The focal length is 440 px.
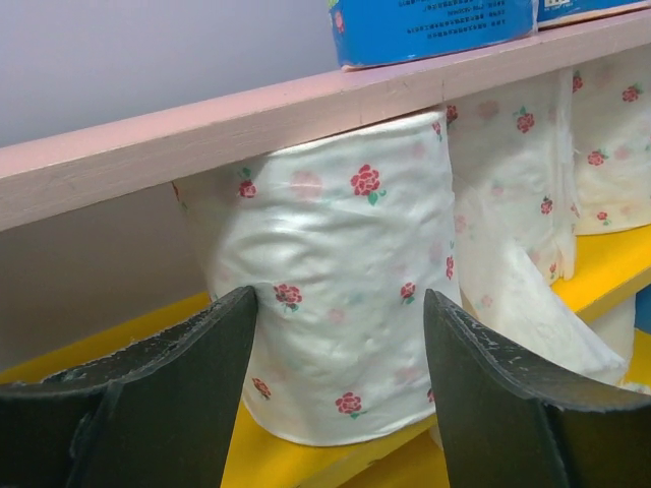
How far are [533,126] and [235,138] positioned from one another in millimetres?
149

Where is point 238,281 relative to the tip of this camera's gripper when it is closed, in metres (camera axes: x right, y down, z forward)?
(-0.034, -0.006, 0.002)

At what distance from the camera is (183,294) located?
362mm

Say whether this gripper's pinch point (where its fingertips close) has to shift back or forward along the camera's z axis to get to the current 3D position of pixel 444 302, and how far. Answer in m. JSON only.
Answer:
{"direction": "back", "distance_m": 0.023}

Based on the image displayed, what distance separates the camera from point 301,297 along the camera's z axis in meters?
0.145

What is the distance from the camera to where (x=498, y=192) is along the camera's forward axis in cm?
20.8

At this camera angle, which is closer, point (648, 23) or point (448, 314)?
point (448, 314)

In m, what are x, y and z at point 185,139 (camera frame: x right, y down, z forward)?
(-0.036, -0.027, 0.116)

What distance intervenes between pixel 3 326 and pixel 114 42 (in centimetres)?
20.6

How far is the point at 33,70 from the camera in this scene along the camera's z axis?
0.288 m

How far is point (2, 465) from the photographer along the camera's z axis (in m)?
0.049

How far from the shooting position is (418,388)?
166 mm

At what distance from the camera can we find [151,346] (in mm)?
94

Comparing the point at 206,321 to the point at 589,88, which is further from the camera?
the point at 589,88

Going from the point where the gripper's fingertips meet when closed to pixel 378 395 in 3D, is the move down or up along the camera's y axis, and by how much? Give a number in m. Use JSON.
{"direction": "down", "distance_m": 0.038}

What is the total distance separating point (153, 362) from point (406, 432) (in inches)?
4.90

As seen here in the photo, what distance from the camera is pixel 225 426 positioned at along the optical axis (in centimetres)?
11.7

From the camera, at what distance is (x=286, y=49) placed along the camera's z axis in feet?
1.194

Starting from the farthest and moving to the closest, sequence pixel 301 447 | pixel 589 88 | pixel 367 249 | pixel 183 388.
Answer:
pixel 589 88, pixel 301 447, pixel 367 249, pixel 183 388

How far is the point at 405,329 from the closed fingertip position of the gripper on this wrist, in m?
0.030

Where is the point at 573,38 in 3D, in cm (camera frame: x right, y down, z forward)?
(9.8, -8.1, 16.6)

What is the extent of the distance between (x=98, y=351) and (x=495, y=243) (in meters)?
0.248

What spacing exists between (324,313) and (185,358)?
6.3 centimetres

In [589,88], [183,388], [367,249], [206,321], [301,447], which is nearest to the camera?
[183,388]

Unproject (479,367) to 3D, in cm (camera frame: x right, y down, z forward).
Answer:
(3.0, 2.4, 8.3)

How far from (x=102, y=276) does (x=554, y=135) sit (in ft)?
1.019

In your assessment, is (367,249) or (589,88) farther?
(589,88)
